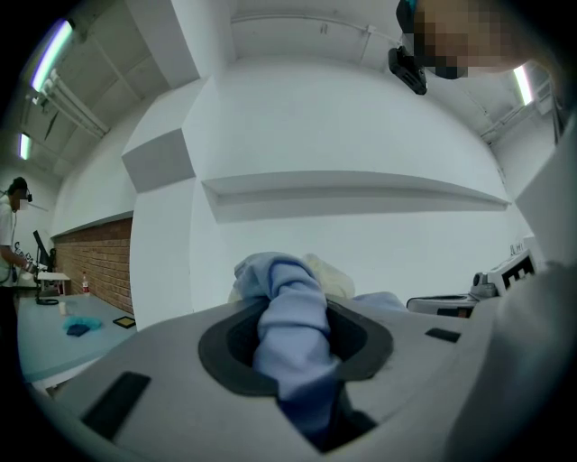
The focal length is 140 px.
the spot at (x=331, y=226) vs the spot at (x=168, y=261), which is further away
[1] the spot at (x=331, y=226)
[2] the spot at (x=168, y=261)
[1]
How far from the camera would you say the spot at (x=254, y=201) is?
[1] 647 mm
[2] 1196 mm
[1]
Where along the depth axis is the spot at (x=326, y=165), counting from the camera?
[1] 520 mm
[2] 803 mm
[1]
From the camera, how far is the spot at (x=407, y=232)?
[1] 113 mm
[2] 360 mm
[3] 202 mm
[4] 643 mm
[4]
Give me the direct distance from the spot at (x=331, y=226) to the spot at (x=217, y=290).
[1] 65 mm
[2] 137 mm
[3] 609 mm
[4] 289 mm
[3]
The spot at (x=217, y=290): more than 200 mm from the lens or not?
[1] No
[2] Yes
[2]
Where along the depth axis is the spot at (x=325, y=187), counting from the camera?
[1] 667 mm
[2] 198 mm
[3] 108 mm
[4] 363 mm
[1]
